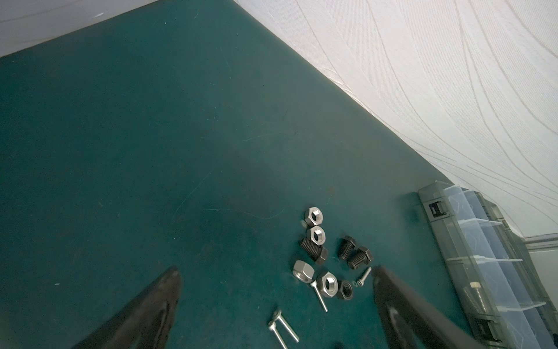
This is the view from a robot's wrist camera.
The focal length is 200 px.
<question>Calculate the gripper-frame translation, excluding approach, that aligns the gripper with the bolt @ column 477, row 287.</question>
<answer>Move 0.351 meters to the right and 0.233 meters down.</answer>
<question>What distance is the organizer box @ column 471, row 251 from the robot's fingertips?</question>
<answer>It measures 0.448 meters.</answer>
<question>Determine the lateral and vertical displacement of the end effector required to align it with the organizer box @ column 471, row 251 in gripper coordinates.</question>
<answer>The in-plane displacement from the gripper axis to the organizer box @ column 471, row 251 amounts to 0.358 meters to the right and 0.194 meters down.</answer>
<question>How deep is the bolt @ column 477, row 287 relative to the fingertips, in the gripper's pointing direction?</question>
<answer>Approx. 0.150 meters.</answer>
